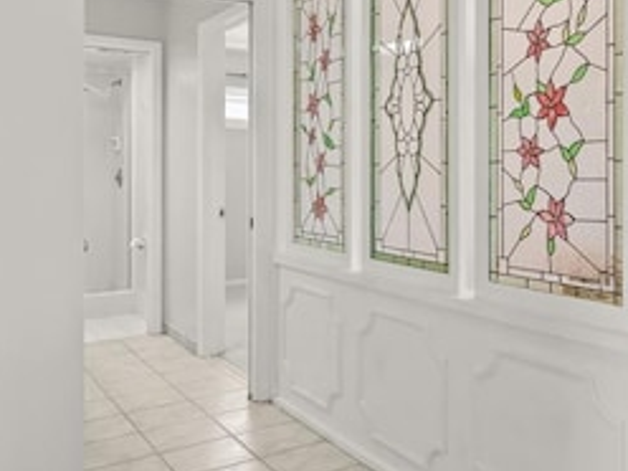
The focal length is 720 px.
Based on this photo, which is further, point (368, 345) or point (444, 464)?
point (368, 345)

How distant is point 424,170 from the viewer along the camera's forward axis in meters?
2.88

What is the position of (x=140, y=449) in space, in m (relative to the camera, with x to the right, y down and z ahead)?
(-0.74, 0.97, 3.73)

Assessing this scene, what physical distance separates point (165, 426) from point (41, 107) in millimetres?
1904

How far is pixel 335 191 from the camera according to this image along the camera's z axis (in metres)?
3.62

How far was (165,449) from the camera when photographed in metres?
3.70

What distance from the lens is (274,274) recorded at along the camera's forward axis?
13.9 feet

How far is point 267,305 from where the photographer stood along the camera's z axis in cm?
428

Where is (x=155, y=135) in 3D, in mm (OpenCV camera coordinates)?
(-1133, -788, 5865)

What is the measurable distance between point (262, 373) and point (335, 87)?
5.62 ft

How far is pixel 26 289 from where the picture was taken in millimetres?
2795

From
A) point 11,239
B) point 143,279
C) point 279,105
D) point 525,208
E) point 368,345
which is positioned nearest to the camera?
point 525,208

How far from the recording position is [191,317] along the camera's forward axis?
18.3 ft

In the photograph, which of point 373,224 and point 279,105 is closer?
point 373,224

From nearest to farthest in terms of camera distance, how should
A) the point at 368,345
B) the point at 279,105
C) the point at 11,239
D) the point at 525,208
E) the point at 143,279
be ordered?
the point at 525,208
the point at 11,239
the point at 368,345
the point at 279,105
the point at 143,279

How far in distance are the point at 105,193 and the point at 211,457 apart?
12.4 ft

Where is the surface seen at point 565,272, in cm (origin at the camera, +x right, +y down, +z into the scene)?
(79, 12, 214)

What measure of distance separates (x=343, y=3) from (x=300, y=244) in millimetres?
1313

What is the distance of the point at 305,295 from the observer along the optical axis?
3.85 meters

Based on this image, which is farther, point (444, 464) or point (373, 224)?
point (373, 224)

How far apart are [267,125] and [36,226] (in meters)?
1.71

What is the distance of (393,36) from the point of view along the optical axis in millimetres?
3055

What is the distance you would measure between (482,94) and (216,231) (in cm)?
310
